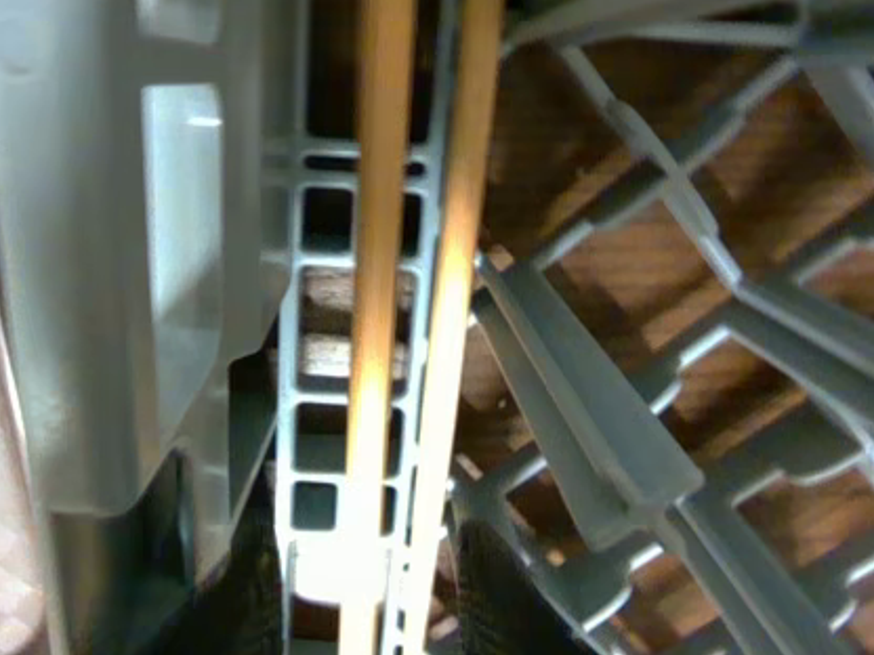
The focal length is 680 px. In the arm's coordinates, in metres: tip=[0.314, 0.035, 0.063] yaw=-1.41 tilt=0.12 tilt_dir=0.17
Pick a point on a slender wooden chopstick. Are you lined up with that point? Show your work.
Slender wooden chopstick: pixel (475, 89)
Spot straight below the gripper: (355, 471)
Gap right in the image ≈ 0.021 m
Gap up in the image ≈ 0.066 m
Image right, in the arm's axes = (cos(yaw), sin(yaw)) = (cos(-1.41), sin(-1.41)) = (0.160, -0.987)
Image up, in the arm's axes = (-sin(yaw), cos(yaw)) = (0.987, 0.160)
Move = gap right · image right + gap up · image up = 0.021 · (0.160, -0.987) + 0.066 · (0.987, 0.160) = (0.069, -0.010) m
New position = tip + move = (0.314, 0.035) + (0.069, -0.010) = (0.383, 0.025) m
Length of the move = √(0.069² + (-0.010)²) = 0.070 m
Lined up (within 0.02 m)? 0.070 ≥ 0.02, so no
